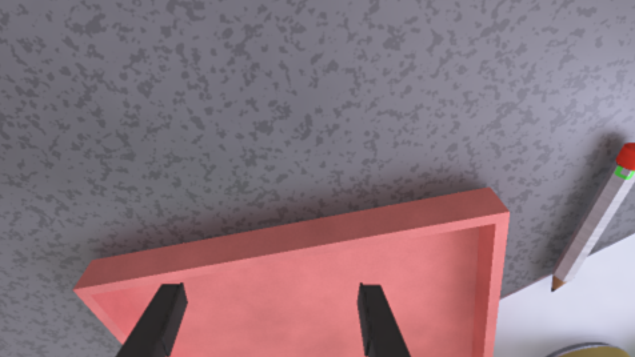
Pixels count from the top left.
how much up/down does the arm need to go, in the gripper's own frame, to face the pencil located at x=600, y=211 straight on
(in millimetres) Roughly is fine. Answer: up 5
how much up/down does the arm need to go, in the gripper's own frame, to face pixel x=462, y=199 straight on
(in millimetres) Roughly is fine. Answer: up 12
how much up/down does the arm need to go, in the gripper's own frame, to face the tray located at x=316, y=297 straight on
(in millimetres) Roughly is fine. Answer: down 58
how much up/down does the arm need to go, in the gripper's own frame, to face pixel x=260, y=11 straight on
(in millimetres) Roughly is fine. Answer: up 93
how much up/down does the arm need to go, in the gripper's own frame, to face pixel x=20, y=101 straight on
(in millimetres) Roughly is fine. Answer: up 60
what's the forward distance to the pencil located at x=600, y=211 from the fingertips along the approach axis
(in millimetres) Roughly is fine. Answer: 36
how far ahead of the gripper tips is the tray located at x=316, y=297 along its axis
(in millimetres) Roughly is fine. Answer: 38
